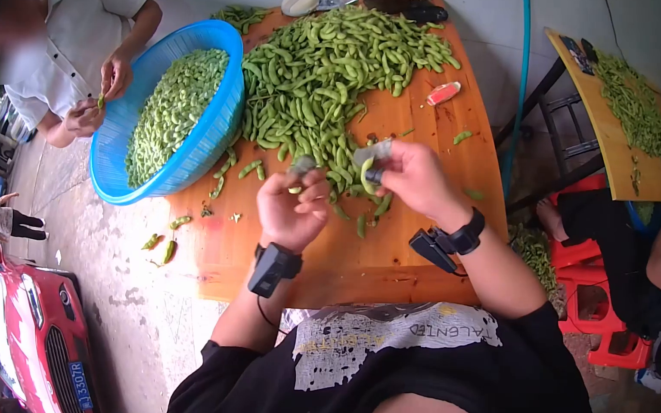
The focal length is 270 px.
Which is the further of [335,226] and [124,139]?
[124,139]

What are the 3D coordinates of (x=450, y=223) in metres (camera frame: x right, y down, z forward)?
(0.142, 0.019, 0.289)

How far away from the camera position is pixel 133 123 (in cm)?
52.5

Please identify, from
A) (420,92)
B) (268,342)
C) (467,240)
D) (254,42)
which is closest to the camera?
(467,240)

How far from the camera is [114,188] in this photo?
434 mm

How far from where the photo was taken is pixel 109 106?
457mm

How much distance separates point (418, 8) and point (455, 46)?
0.521 feet

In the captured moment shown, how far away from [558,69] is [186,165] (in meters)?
1.104

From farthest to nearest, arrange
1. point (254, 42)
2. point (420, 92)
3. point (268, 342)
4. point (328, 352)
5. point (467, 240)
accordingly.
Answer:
point (254, 42), point (420, 92), point (268, 342), point (467, 240), point (328, 352)

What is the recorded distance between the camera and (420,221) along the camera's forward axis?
1.318 ft

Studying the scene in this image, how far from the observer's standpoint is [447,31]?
494 mm

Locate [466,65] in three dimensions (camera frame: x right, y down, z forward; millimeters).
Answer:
(290, -313, 460)

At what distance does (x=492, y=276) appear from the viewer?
0.963 feet

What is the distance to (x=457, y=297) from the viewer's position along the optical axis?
1.214 feet

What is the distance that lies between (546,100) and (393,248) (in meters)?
0.873

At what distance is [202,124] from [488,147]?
47.6 centimetres

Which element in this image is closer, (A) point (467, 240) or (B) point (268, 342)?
(A) point (467, 240)

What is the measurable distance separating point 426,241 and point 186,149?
1.178 ft

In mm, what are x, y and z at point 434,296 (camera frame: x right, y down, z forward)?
(163, 140, 377)

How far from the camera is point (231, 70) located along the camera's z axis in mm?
357

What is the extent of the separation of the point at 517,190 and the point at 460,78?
40.59 inches

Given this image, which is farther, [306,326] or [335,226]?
[335,226]

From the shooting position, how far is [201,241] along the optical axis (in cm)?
46.8
